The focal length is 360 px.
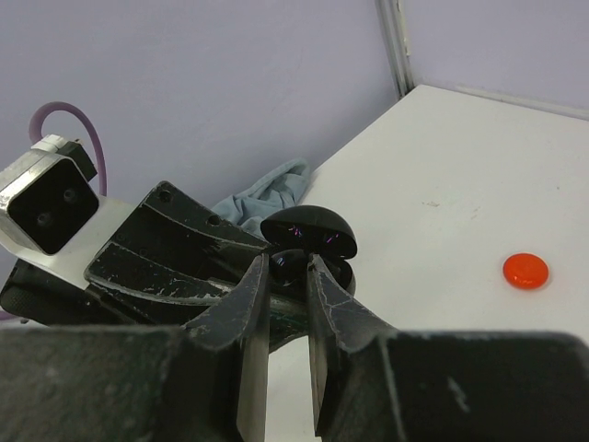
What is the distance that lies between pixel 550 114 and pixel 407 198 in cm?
28.3

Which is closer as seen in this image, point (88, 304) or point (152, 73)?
point (88, 304)

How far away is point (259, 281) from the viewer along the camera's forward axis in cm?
11.1

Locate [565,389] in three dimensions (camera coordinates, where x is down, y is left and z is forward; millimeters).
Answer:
(14, -23, 31)

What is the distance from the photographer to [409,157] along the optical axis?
681 millimetres

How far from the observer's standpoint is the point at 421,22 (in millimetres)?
710

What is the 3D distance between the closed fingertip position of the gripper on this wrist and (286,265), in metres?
0.006

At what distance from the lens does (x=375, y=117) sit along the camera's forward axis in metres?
0.864

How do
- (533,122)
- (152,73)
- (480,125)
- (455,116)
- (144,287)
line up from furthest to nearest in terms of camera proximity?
(455,116) → (480,125) → (533,122) → (152,73) → (144,287)

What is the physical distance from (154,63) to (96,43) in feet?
0.269

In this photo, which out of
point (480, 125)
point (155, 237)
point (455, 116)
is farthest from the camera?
point (455, 116)

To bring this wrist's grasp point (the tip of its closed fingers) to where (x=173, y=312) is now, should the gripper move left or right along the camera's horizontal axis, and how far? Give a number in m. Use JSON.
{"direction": "left", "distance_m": 0.058}

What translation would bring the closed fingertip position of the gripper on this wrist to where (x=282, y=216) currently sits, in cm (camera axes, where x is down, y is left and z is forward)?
(-1.9, 0.3, 1.3)

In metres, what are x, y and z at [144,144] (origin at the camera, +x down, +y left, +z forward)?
(-0.134, 0.258, 0.613)

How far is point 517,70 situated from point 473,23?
112 millimetres

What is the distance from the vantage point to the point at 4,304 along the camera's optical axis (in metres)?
0.228

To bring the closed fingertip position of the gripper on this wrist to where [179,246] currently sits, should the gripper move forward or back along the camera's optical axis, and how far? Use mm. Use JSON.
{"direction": "forward", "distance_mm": 62}

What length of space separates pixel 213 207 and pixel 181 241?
1.596 ft

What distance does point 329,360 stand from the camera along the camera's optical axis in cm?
5.6

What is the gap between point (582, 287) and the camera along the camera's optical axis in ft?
1.382

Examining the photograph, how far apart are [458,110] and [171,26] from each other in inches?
21.57

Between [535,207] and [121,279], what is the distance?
54.7cm

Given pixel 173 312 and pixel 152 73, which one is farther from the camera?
pixel 152 73

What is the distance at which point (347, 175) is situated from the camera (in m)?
0.718

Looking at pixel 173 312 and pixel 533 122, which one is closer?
pixel 173 312

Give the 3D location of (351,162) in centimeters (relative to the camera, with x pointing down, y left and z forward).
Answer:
(-12.3, -11.7, 74.0)

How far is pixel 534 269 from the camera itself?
0.441 metres
